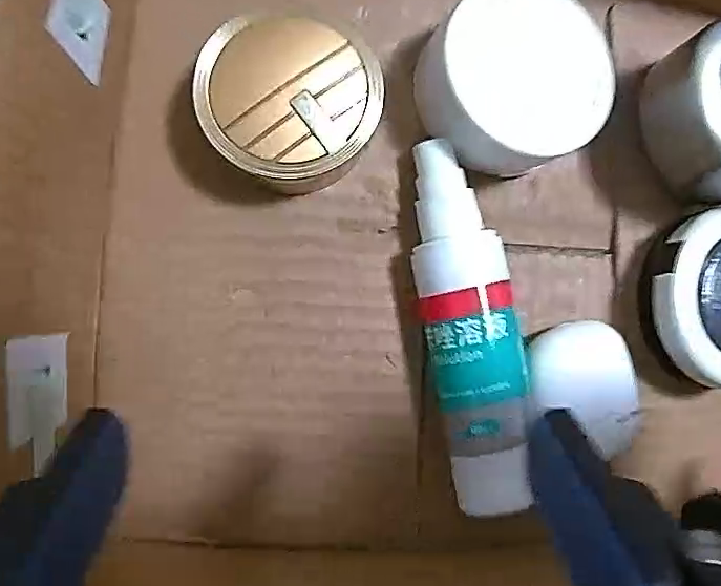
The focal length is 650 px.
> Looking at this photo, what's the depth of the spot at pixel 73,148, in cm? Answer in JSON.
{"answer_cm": 17.7}
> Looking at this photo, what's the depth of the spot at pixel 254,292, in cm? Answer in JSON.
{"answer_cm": 22.6}
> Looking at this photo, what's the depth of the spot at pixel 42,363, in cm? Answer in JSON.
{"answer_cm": 16.6}
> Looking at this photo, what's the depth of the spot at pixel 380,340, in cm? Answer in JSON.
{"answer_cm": 23.2}
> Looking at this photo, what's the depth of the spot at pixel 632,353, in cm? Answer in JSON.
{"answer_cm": 24.5}
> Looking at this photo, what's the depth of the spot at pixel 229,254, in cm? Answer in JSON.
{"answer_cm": 22.5}
